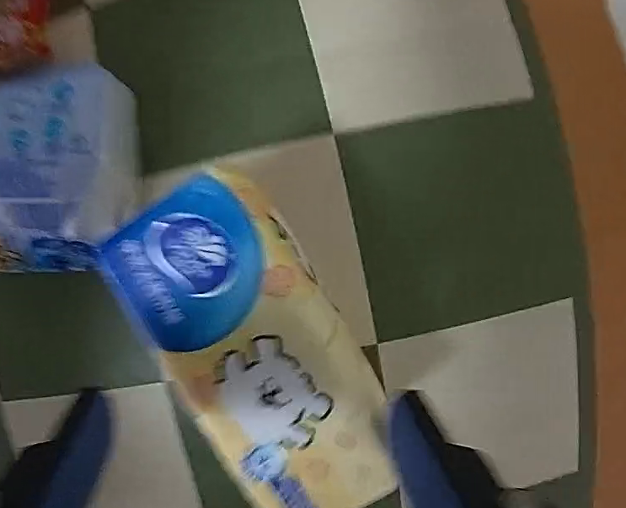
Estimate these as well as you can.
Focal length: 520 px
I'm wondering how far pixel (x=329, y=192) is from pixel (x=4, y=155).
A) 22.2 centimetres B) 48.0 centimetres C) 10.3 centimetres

C

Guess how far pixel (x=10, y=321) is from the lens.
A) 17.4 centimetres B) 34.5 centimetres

A

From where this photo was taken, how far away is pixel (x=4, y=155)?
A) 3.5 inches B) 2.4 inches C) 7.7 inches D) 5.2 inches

D

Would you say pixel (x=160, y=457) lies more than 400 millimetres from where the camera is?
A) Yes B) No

B

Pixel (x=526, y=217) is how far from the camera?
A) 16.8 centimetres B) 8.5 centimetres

A

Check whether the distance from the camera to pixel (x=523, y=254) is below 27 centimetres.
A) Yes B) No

A

